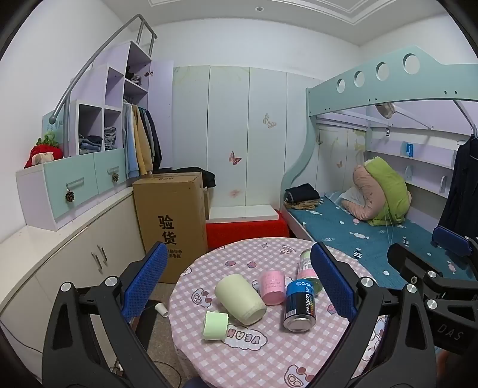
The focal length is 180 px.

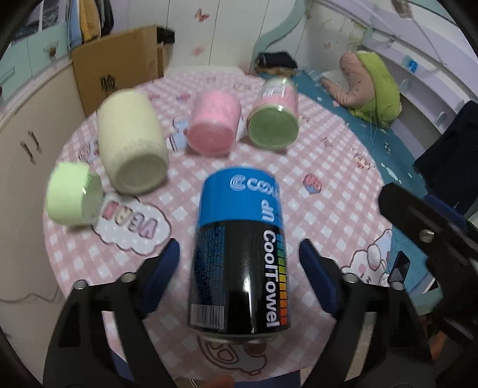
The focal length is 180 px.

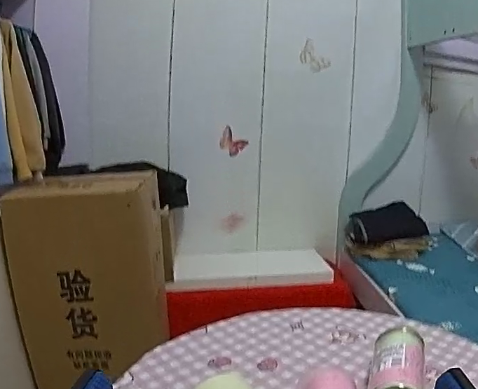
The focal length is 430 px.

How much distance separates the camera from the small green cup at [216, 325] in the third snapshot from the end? 265 mm
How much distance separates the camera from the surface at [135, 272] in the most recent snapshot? 1177 mm
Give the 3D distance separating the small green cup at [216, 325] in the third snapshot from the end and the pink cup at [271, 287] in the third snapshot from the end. 153 mm
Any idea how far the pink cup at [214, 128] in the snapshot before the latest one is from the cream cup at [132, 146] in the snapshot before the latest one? 90 mm
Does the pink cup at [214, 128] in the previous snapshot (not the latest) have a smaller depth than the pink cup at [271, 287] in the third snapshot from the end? yes
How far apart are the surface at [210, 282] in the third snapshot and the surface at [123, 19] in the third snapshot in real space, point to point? 1164 mm
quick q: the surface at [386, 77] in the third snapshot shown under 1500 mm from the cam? no
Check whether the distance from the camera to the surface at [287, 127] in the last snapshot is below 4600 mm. yes
